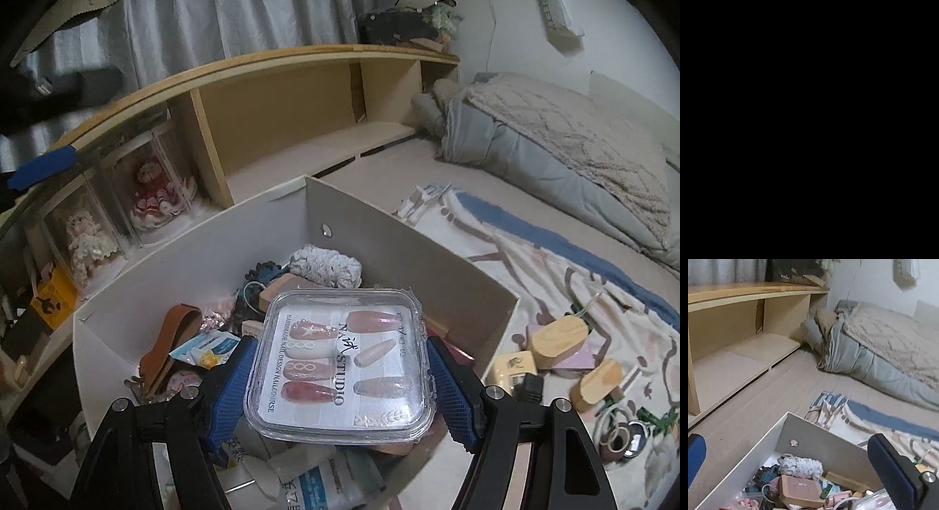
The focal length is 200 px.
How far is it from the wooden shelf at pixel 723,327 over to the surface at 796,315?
Looks like 36.9 centimetres.
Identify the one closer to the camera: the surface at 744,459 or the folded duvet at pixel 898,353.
Closer: the surface at 744,459
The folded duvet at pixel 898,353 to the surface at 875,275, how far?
My estimate is 55.8 centimetres.
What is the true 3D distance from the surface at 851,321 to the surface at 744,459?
Around 73.7 centimetres, point to point.
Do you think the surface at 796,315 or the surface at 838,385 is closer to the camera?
The surface at 838,385, by the look of it.
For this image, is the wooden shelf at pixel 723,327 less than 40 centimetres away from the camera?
No
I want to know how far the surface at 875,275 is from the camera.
That's 99.6 centimetres.
